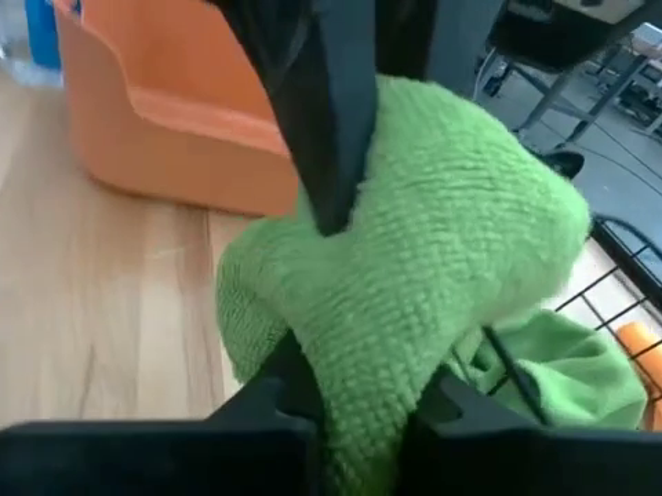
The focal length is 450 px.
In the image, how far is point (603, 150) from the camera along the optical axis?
4137mm

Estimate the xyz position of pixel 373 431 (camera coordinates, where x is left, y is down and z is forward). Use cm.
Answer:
(-0.6, 2.6, 6.5)

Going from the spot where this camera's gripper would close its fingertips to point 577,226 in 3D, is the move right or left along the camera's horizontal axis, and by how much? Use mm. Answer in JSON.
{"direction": "right", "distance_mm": 42}

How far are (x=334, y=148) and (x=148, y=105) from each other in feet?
1.239

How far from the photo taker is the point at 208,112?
43.0 cm

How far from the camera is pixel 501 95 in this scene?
4062 millimetres

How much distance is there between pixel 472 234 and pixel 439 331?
0.054 ft

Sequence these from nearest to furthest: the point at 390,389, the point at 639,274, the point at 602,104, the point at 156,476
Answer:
the point at 156,476, the point at 390,389, the point at 639,274, the point at 602,104

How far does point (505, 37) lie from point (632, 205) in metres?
3.933

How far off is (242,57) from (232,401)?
1.341ft

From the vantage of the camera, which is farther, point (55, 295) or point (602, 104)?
point (602, 104)

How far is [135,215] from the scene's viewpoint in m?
0.310

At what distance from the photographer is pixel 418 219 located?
73mm

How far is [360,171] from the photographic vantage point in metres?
0.081

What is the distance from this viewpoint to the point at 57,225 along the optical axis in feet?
0.903

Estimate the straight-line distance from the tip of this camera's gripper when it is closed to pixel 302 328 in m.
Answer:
0.035

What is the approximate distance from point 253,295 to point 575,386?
222mm

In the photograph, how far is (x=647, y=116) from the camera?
4433mm

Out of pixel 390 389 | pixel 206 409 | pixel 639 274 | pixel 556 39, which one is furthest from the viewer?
pixel 639 274

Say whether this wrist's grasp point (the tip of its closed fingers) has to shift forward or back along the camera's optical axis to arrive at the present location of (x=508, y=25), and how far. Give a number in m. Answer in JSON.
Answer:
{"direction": "forward", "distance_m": 0.041}

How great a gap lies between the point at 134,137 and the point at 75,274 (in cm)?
9.4

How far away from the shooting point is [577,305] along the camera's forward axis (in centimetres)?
48.2

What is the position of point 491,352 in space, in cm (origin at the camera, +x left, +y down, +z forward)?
(-10.8, 7.0, 31.0)

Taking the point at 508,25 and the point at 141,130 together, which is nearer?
the point at 508,25

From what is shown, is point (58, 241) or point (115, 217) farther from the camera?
point (115, 217)

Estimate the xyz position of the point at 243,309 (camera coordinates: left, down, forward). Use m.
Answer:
(0.019, 0.013, 0.097)

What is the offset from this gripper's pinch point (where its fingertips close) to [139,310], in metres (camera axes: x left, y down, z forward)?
(0.117, 0.019, 0.149)
